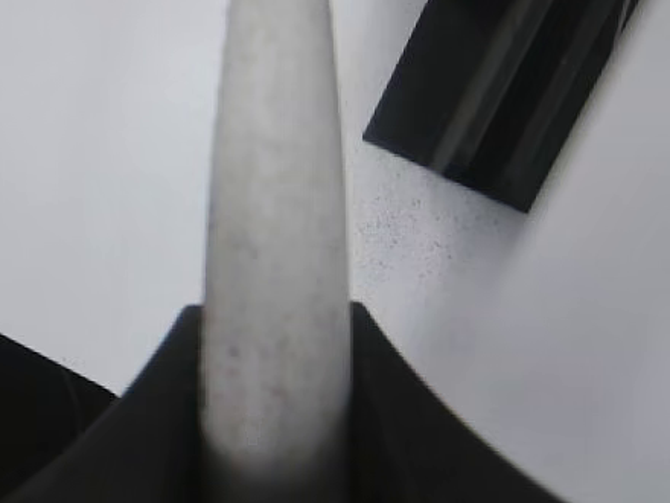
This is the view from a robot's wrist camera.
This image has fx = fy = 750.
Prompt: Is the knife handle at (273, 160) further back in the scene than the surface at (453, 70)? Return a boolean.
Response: false

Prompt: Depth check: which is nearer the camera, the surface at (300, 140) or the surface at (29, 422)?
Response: It looks like the surface at (300, 140) is nearer.

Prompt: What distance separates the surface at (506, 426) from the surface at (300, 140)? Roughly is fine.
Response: approx 28 cm

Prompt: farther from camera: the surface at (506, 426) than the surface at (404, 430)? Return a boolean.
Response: true

